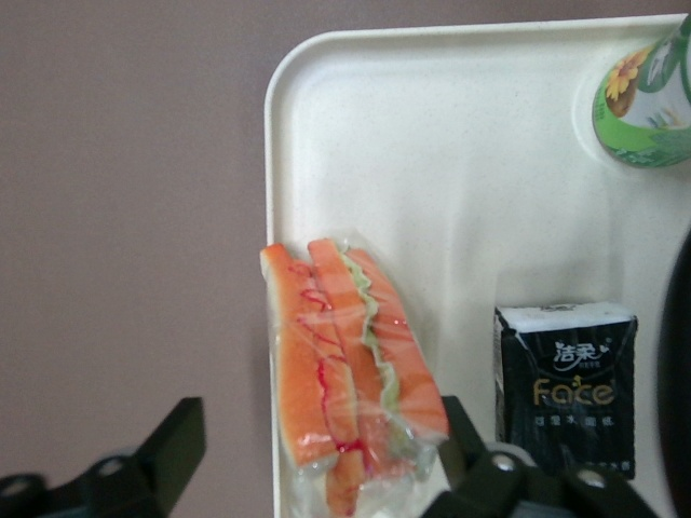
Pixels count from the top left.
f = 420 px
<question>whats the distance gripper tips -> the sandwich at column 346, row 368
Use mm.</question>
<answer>Around 42 millimetres, I'd say.</answer>
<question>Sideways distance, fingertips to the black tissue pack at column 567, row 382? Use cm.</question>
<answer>From here, 9.9 centimetres to the right.</answer>
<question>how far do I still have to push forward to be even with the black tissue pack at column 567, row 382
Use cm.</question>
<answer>1.6 centimetres forward.</answer>
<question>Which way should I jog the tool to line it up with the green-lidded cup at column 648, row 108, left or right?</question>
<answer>Looks like right.</answer>
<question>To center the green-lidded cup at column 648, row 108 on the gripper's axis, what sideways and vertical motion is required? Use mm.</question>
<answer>You'd move 115 millimetres to the right and 107 millimetres up.</answer>
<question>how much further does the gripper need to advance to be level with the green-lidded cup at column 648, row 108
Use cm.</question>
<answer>Approx. 0.5 centimetres.</answer>
